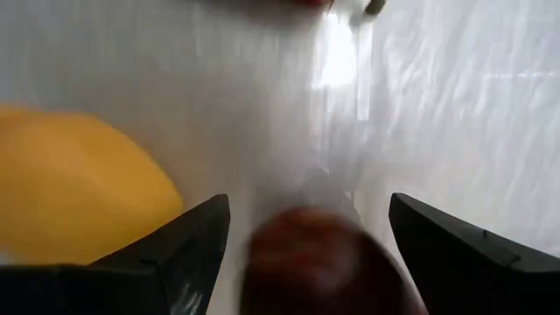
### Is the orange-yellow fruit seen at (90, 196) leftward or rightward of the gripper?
Left, judging by the image.

